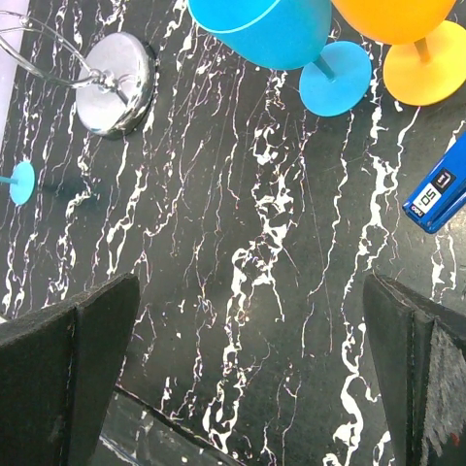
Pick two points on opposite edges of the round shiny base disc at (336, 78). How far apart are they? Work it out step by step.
Actual size ≈ 7.4 cm
Opposite edges: (307, 108), (364, 51)
Apparent size = √((364 - 307)² + (108 - 51)²) = 81 px
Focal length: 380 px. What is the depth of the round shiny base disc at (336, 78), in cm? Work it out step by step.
Depth = focal length × actual size / apparent size = 380 × 7.4 / 81 = 34.7 cm
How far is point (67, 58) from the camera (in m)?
0.61
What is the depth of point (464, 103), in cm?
31.3
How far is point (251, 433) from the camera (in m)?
0.39
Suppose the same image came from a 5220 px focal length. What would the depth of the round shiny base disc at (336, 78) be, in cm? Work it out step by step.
Depth = focal length × actual size / apparent size = 5220 × 7.4 / 81 = 476.9 cm
